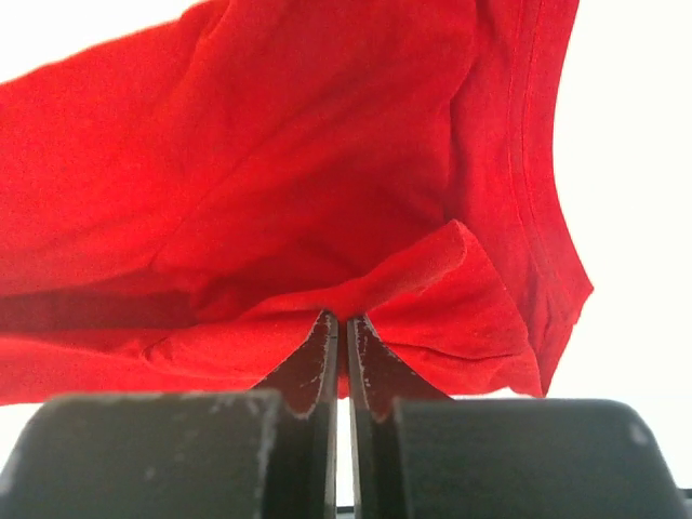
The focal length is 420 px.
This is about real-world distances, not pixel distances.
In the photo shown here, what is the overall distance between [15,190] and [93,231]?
0.149 feet

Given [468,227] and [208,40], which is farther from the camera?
[468,227]

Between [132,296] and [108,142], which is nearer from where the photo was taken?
[108,142]

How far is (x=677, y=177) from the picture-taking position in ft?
0.655

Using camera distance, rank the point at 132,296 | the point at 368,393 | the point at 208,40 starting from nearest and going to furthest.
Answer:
the point at 368,393, the point at 208,40, the point at 132,296

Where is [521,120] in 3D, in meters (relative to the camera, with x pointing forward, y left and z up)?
(0.191, -0.080, 0.066)

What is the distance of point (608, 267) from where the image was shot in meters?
0.225

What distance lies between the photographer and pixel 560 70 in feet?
0.598

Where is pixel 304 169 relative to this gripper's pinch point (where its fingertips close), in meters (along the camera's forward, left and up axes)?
(0.063, 0.020, 0.066)

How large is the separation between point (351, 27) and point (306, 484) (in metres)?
0.175

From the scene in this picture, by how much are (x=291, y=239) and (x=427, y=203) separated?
0.075 m

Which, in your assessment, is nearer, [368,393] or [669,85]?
[368,393]

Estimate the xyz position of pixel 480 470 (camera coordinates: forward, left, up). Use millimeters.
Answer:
(30, -9, -15)

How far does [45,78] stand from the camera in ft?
0.679

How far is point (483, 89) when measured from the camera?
0.185m

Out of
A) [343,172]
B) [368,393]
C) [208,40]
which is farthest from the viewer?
[343,172]

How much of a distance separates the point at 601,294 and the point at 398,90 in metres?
0.158

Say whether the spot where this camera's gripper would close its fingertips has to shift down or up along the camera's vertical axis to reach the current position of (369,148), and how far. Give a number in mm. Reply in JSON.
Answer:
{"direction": "up", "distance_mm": 74}

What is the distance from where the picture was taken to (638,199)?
207mm

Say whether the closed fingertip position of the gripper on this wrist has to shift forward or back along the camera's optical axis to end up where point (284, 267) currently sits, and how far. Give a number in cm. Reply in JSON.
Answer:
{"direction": "forward", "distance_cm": 8.6}

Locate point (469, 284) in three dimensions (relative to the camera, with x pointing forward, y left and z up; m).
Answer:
(0.217, -0.063, -0.010)

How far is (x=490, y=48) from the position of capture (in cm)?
17.7

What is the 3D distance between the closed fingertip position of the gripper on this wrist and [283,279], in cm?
9.4

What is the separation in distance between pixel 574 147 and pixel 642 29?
51 mm

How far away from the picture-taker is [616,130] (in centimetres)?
19.4

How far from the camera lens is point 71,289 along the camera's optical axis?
266 mm

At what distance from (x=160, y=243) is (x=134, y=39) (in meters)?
0.105
